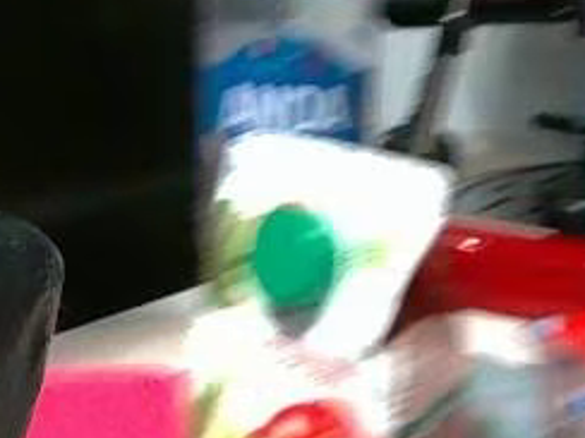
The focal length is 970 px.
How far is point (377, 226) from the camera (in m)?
0.263
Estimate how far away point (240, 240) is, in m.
0.284
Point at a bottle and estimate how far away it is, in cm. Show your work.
Position in the image: (286, 29)
Endpoints: (200, 9), (368, 9)
Span in the image = 368 - 200 = 168 px
Actual span ~ 6.1 cm
Depth = focal length * actual span / span in the image = 970 * 6.1 / 168 = 35.2 cm
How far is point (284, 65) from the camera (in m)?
0.331
